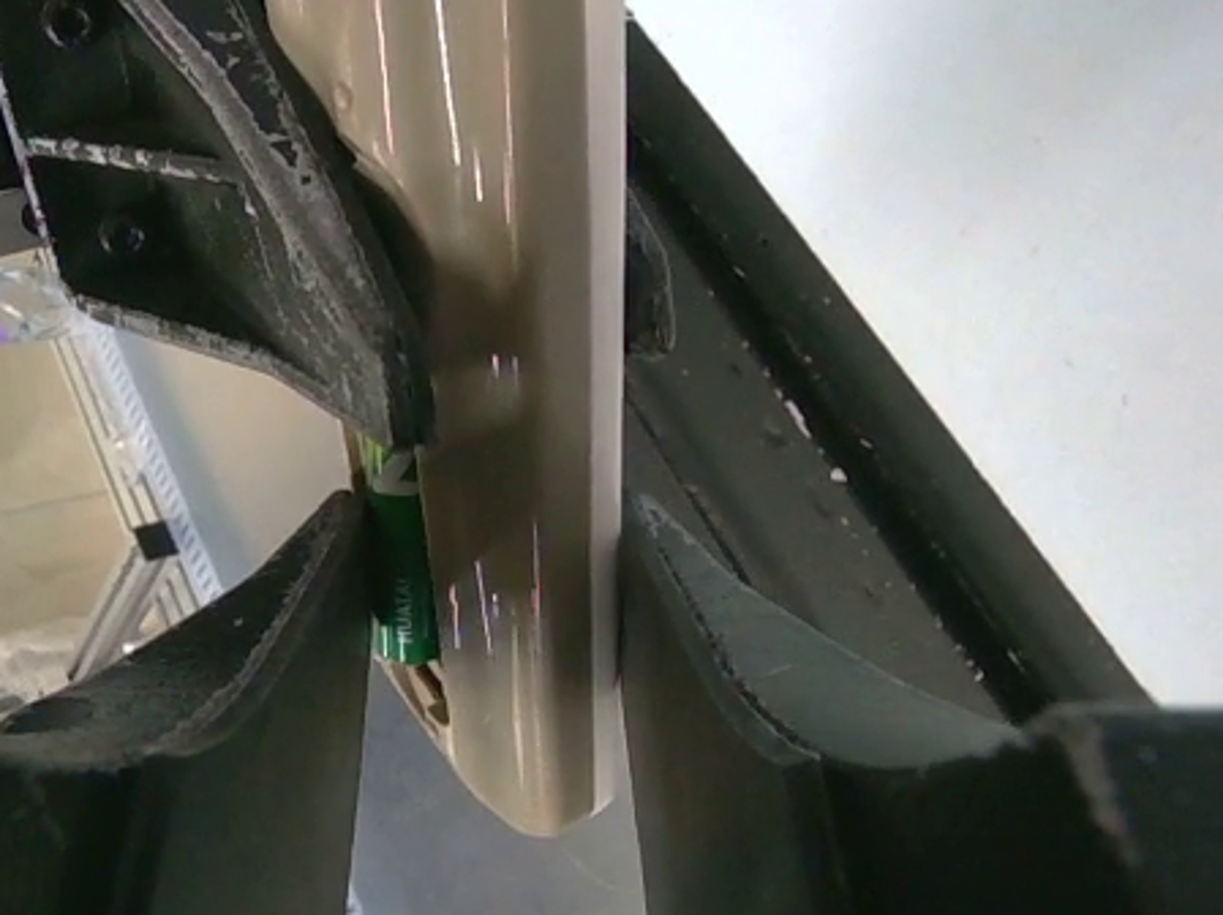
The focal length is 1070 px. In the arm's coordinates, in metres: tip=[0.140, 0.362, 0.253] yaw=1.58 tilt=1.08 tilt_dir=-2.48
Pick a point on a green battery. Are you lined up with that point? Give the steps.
Green battery: pixel (404, 622)
Spot straight below the gripper: (1121, 373)
Offset right in the picture ≈ 0.003 m
Offset up in the picture ≈ -0.013 m
Picture right, in the arm's axes = (cos(yaw), sin(yaw)) = (cos(1.58), sin(1.58)) = (-0.009, 1.000)
Picture up, in the arm's axes = (-sin(yaw), cos(yaw)) = (-1.000, -0.009)
Move = offset right × picture right + offset up × picture up = 0.003 × (-0.009, 1.000) + (-0.013) × (-1.000, -0.009) = (0.013, 0.003) m
Goal = tip + move = (0.140, 0.362) + (0.013, 0.003) = (0.153, 0.365) m
Length of the move = √(0.013² + 0.003²) = 0.013 m
Lined up (within 0.02 m)? 0.013 < 0.02, so yes
